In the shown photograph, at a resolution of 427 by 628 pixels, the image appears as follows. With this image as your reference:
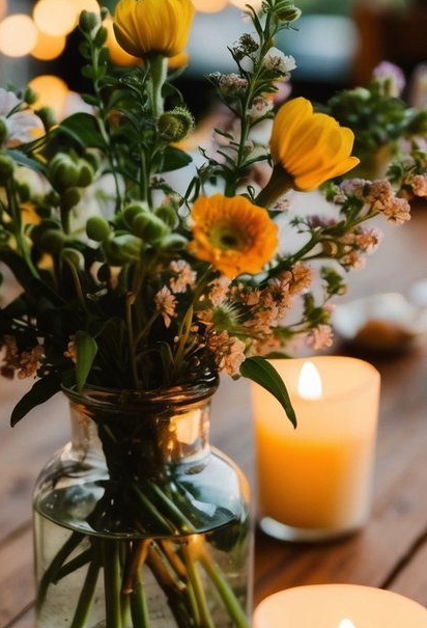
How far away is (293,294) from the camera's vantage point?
70cm

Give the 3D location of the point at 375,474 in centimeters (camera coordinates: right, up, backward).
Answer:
(13, -13, -111)

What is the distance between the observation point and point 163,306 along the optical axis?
668 millimetres

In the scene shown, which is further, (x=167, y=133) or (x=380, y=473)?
(x=380, y=473)

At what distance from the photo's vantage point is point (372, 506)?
3.48 feet

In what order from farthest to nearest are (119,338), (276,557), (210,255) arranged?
1. (276,557)
2. (119,338)
3. (210,255)

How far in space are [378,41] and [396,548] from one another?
1258 millimetres

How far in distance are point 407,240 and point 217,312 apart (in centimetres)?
104

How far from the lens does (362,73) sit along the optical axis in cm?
208

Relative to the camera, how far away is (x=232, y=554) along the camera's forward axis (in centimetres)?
79

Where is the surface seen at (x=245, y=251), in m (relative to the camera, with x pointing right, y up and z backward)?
(0.01, 0.03, -0.61)

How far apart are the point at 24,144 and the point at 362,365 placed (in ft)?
1.29

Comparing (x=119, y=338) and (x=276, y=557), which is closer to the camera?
(x=119, y=338)

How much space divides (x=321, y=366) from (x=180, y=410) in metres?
0.31

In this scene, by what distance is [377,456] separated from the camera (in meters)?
1.15

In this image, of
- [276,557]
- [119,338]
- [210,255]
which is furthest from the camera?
[276,557]

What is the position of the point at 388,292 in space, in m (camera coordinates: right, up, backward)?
(0.20, 0.02, -1.51)

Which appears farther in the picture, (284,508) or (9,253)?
(284,508)

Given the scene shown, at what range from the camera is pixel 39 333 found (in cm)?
72

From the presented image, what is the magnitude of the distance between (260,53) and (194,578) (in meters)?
0.30

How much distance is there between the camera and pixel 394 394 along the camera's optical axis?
50.2 inches

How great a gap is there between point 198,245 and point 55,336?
0.14 metres

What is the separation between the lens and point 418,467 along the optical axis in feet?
3.70
